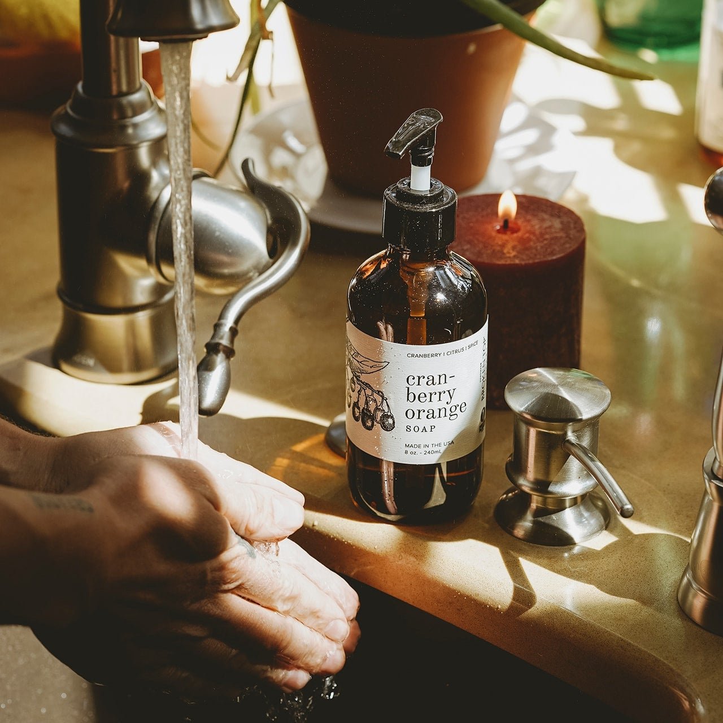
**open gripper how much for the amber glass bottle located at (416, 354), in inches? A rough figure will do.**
around 2 in

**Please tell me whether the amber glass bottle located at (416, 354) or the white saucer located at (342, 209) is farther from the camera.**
the white saucer

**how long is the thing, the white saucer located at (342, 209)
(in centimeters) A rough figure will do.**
around 20 cm

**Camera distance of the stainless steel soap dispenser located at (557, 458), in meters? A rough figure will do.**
around 0.65 m

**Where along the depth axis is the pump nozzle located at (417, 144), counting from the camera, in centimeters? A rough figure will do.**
around 63 cm

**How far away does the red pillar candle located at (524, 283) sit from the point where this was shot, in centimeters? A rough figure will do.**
around 71 cm

